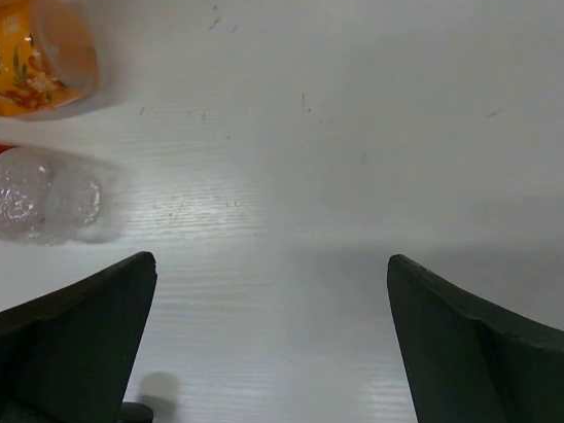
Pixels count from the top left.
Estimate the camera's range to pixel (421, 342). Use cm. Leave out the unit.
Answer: 11.1
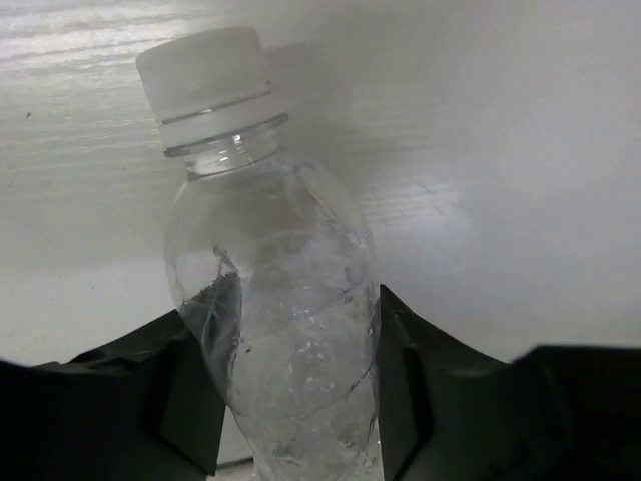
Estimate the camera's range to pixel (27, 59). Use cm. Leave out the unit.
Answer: 13.3
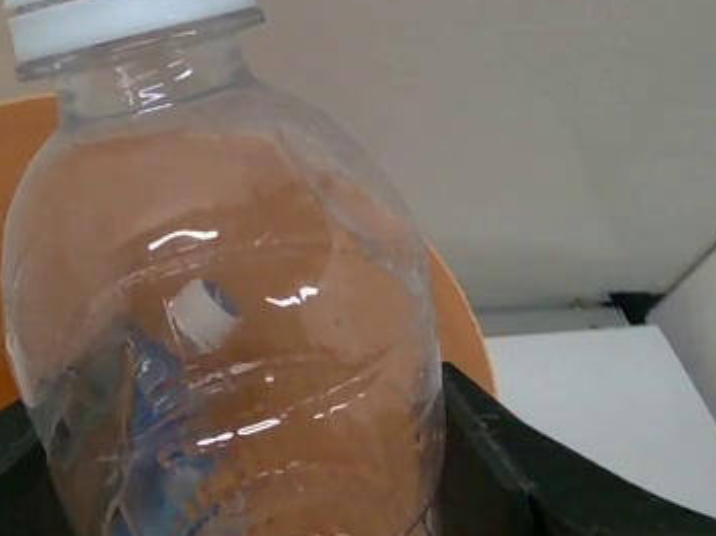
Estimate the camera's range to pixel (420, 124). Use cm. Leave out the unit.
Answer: 48.4
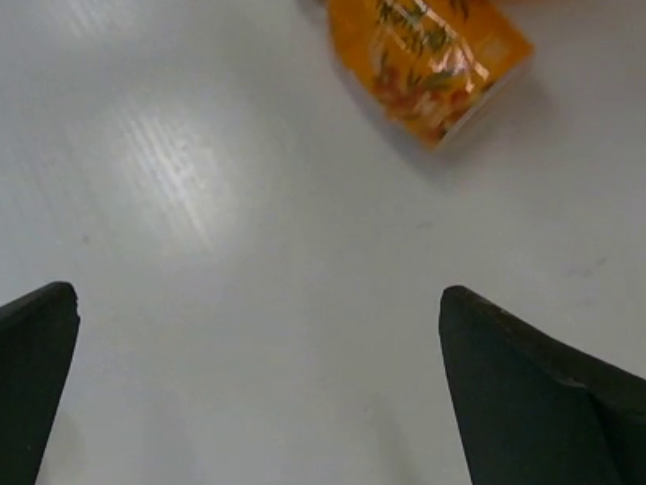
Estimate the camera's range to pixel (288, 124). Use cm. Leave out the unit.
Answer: 30.9
